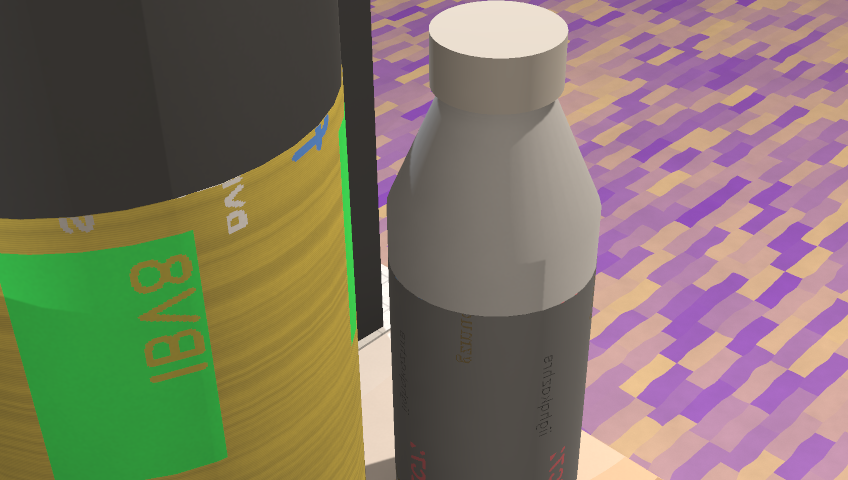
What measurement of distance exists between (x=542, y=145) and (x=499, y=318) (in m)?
0.041

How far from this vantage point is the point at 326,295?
210 mm

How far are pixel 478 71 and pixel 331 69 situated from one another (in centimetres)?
5.0

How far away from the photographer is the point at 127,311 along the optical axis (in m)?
0.181

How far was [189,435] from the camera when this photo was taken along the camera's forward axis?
0.653ft

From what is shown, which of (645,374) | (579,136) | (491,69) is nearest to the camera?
(491,69)

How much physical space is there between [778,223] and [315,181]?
4.685 feet

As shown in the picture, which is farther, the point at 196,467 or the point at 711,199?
the point at 711,199

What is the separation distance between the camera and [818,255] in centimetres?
147.3

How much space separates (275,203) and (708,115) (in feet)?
5.502

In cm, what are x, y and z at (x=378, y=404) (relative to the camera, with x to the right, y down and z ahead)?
(-1.4, 5.2, 36.1)

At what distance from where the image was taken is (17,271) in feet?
0.573

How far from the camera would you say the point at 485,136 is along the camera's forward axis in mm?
244

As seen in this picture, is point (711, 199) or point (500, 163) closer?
point (500, 163)

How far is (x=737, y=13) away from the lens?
2.107 meters

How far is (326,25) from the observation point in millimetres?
188

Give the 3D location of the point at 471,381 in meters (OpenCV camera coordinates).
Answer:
(0.011, 0.033, 0.270)
